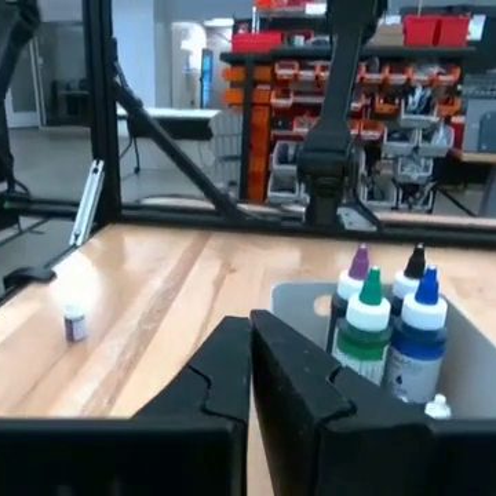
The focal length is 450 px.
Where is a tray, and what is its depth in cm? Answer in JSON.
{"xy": [484, 385], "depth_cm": 28.5}
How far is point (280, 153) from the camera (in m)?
2.42
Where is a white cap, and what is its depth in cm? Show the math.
Position in the image: (422, 316)
Edge pixels: (403, 309), (445, 315)
Size in pixels = sqrt((445 - 403)**2 + (315 - 309)**2) = 42 px
True size ~ 2.6 cm
Distance from the camera = focal length * true size / size in pixels = 450 * 2.6 / 42 = 27.9 cm
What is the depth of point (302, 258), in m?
0.63
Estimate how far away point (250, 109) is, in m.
2.50
